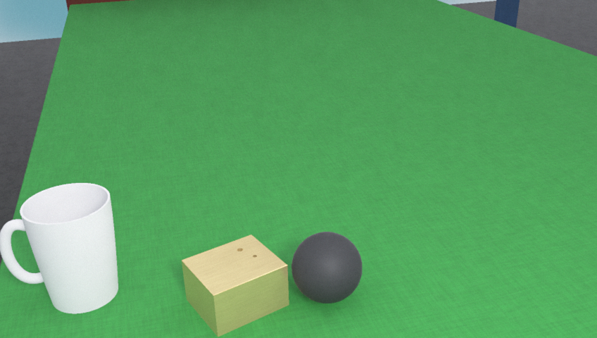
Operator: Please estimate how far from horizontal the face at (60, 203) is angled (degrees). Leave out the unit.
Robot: 87
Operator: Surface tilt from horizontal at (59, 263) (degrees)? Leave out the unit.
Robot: 86
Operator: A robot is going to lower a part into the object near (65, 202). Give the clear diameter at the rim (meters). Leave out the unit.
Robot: 0.074
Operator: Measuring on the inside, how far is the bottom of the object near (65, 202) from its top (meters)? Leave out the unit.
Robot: 0.099
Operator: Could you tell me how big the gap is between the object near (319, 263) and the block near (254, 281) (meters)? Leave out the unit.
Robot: 0.006
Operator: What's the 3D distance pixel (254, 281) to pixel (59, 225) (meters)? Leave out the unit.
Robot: 0.175
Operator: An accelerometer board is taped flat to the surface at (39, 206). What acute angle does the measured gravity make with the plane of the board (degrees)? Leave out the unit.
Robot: 2
